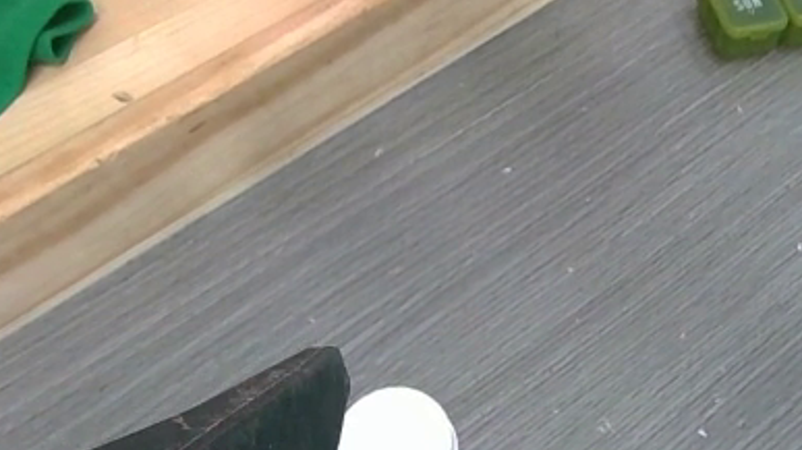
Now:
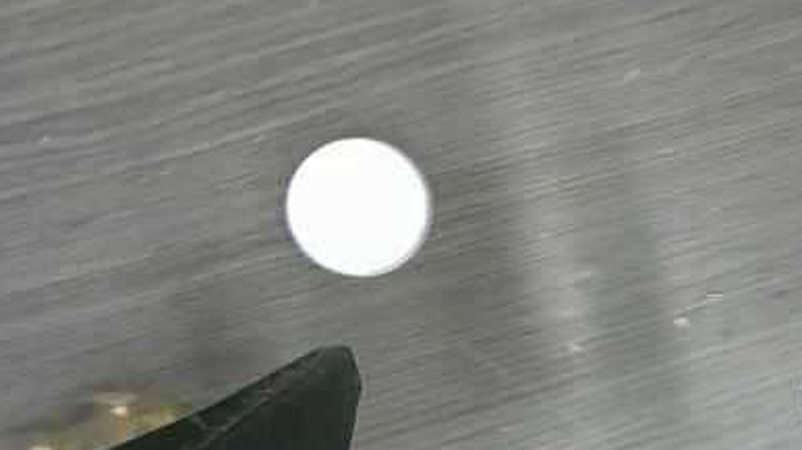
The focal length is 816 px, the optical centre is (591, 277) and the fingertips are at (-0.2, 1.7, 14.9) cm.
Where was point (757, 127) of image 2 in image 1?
[685, 264]
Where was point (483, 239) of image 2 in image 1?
[506, 436]
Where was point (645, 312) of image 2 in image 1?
[666, 439]
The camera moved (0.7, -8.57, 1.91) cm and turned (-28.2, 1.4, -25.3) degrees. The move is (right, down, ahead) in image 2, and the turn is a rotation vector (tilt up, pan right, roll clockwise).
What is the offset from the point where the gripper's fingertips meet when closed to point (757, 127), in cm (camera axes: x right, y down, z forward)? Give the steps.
Same point in image 1: (685, 264)
Lens distortion: small
With the camera's turn undone = (685, 264) rotated by (28.2, -1.4, 25.3) degrees = (768, -115)
Disparity in y = -115 - 127 = -242 px
Pixels from centre = -115 - 277 = -392 px
Depth = (focal length * move down - pixels from centre * move ahead) / disparity = (816 * (-8.57) - (-392) * 1.91) / (-242) = (-6993.12 - (-748.72)) / (-242) = -6244.4 / (-242) = 25.8 cm
Right of the camera = (x - centre x) * depth / focal length = (757 - 591) * 25.8 / 816 = 5.2 cm
Down from the camera = (y - centre y) * depth / focal length = (127 - 277) * 25.8 / 816 = -4.7 cm
Offset = (right, down, depth) - fingertips = (5.2, -4.7, 25.8) - (-0.2, 1.7, 14.9) = (5.4, -6.4, 10.9) cm
Would the fingertips close on that exact spot? no
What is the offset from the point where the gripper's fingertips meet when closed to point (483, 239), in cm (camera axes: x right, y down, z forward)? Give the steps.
Same point in image 1: (506, 436)
Lens distortion: small
With the camera's turn undone = (506, 436) rotated by (28.2, -1.4, 25.3) degrees = (512, -22)
Disparity in y = -22 - 239 = -261 px
Pixels from centre = -22 - 277 = -299 px
Depth = (focal length * move down - pixels from centre * move ahead) / disparity = (816 * (-8.57) - (-299) * 1.91) / (-261) = (-6993.12 - (-571.09)) / (-261) = -6422.03 / (-261) = 24.6 cm
Right of the camera = (x - centre x) * depth / focal length = (483 - 591) * 24.6 / 816 = -3.3 cm
Down from the camera = (y - centre y) * depth / focal length = (239 - 277) * 24.6 / 816 = -1.1 cm
Offset = (right, down, depth) - fingertips = (-3.3, -1.1, 24.6) - (-0.2, 1.7, 14.9) = (-3.1, -2.8, 9.7) cm
Would the fingertips close on that exact spot? no
